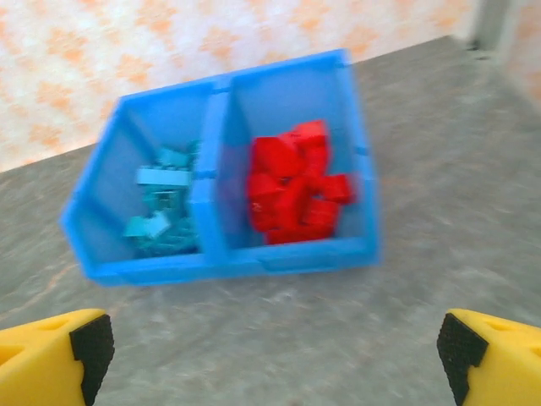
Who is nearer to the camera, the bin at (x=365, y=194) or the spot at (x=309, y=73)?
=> That would be the bin at (x=365, y=194).
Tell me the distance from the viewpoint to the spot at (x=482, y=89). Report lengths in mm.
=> Close to 452 mm.
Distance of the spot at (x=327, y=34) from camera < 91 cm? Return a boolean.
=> true
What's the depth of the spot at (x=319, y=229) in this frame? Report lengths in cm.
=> The depth is 35.3 cm.
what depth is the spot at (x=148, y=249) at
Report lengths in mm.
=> It's about 390 mm away.
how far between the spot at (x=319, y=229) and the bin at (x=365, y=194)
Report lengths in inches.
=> Roughly 3.7 in.
